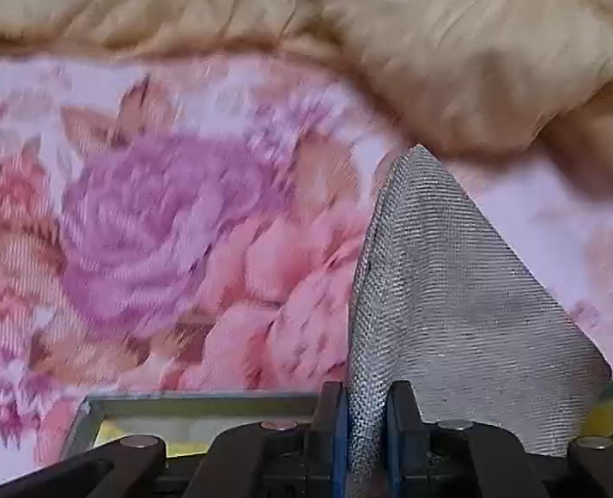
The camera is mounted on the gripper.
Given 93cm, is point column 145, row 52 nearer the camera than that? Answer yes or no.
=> yes
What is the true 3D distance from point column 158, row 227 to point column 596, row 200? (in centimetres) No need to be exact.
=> 29cm
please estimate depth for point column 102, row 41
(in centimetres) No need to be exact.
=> 40cm
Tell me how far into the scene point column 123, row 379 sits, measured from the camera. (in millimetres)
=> 315mm
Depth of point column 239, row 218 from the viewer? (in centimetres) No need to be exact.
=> 37cm
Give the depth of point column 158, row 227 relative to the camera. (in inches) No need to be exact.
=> 14in
